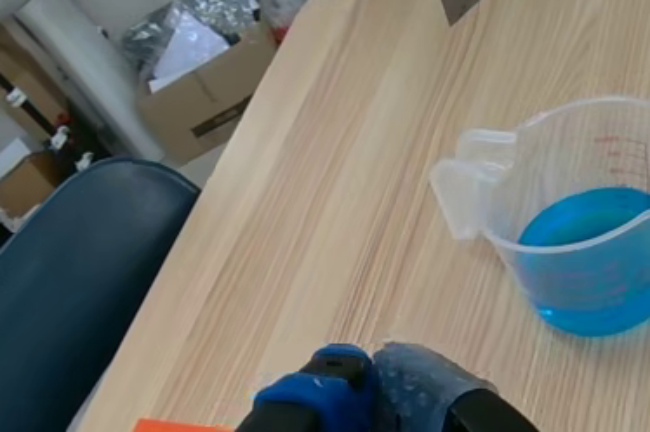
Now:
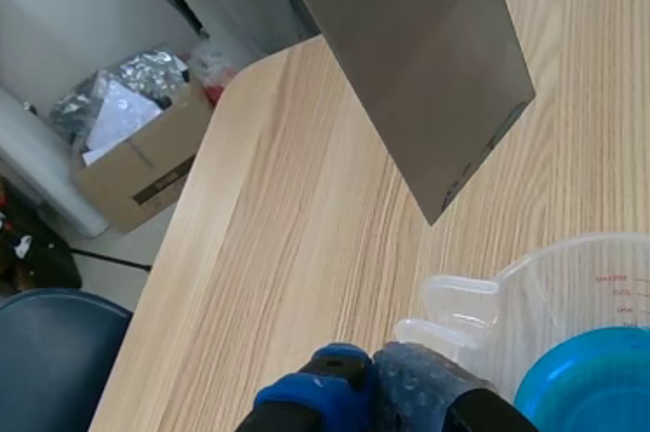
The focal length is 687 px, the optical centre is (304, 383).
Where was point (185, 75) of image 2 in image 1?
[255, 14]
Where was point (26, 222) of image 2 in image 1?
[89, 141]
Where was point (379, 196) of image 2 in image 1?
[432, 99]
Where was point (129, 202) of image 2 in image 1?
[187, 133]
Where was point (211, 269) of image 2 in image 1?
[277, 154]
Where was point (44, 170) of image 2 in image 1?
[109, 94]
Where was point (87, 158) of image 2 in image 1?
[153, 86]
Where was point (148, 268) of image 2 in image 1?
[199, 198]
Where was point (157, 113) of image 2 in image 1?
[224, 48]
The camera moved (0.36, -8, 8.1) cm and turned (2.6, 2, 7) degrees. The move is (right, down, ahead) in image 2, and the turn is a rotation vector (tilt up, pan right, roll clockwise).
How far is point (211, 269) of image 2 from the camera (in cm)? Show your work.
Same point in image 1: (277, 154)
Lens distortion: small
Without the rotation = (277, 154) rotated by (-2.6, -2, -7) degrees = (228, 194)
Parallax in y = 194 - 269 = -75 px
Pixels from centre = 194 - 383 = -189 px
Depth = (focal length * move down - pixels from centre * move ahead) / parallax = (687 * (-8) - (-189) * 8.1) / (-75) = (-5496 - (-1530.9)) / (-75) = -3965.1 / (-75) = 52.9 cm
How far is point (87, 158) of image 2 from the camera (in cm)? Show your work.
Same point in image 1: (153, 86)
Lens distortion: small
Without the rotation = (153, 86) rotated by (-2.6, -2, -7) degrees = (98, 141)
Parallax in y = 141 - 158 = -17 px
Pixels from centre = 141 - 383 = -242 px
Depth = (focal length * move down - pixels from centre * move ahead) / parallax = (687 * (-8) - (-242) * 8.1) / (-17) = (-5496 - (-1960.2)) / (-17) = -3535.8 / (-17) = 208.0 cm
